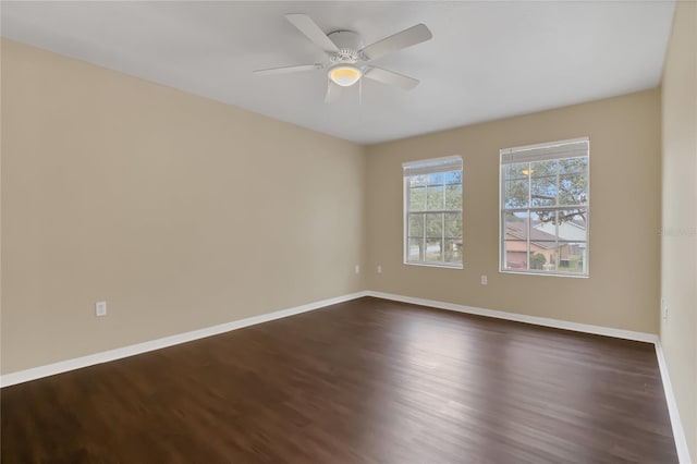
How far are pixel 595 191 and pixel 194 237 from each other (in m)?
4.37

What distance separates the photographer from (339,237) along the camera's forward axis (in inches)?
210

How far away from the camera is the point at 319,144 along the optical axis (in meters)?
5.01

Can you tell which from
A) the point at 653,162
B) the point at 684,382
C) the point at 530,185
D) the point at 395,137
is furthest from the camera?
the point at 395,137

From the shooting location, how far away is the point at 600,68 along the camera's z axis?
2.92 meters

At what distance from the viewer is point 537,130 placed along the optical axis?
13.4 ft

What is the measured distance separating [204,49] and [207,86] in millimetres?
775

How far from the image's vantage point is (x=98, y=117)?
9.70 feet

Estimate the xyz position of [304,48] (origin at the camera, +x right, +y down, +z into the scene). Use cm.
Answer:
(-34, -140, 260)

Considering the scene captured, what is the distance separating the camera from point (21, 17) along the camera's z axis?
2.26 m

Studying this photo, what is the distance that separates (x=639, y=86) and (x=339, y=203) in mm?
3732

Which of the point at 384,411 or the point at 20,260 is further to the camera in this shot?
the point at 20,260

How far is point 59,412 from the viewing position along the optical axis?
85.1 inches

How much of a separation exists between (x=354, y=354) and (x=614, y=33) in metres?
3.20

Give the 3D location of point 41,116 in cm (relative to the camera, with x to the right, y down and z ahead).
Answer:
(-241, -91, 267)

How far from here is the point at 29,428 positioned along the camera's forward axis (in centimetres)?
199

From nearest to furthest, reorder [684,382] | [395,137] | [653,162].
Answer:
1. [684,382]
2. [653,162]
3. [395,137]

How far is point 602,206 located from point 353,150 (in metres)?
3.45

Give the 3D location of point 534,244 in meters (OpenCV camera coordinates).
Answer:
(2.30, 0.16, 4.21)

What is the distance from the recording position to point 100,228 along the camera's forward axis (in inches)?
117

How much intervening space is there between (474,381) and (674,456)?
3.57 ft

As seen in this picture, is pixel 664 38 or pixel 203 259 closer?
pixel 664 38
